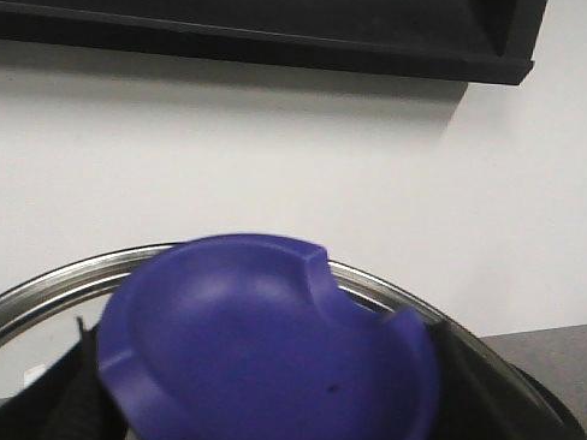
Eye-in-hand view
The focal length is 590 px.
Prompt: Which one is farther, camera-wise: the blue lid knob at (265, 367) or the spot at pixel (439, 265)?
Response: The spot at pixel (439, 265)

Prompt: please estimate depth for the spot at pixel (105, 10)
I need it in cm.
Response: Around 38 centimetres

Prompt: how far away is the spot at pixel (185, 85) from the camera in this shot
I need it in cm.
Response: Around 48 centimetres

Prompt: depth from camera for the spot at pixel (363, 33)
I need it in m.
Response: Around 0.47 metres

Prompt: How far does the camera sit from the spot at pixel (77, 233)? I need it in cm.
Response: Around 49 centimetres

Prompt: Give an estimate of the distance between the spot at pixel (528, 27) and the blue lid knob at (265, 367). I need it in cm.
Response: Around 49 centimetres

